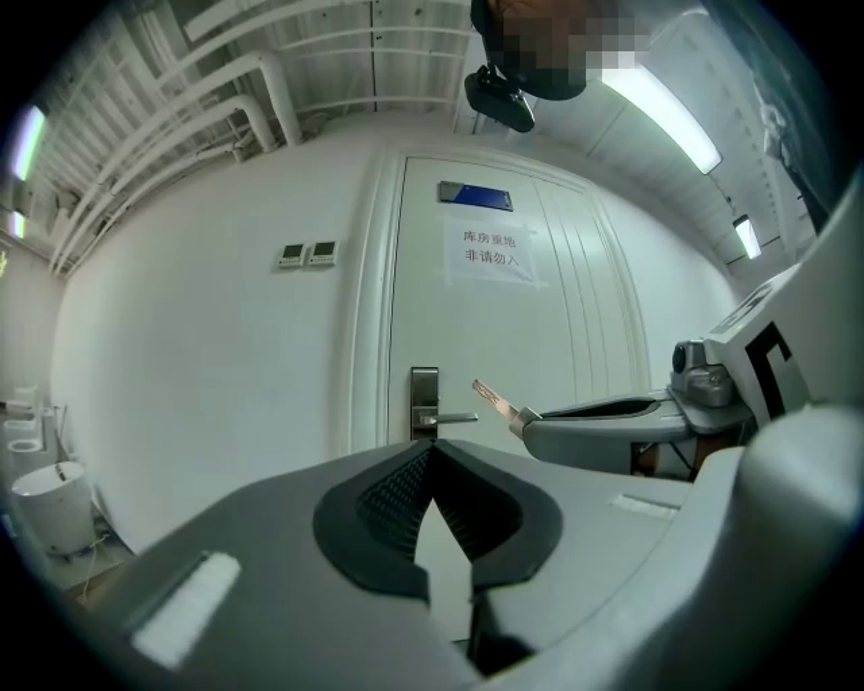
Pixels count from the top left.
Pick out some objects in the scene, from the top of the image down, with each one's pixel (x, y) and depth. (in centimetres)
- white paper sign: [479, 251]; 60.1 cm
- white wall thermostat: [323, 253]; 54.1 cm
- white wall thermostat: [290, 257]; 53.1 cm
- white door: [479, 293]; 57.6 cm

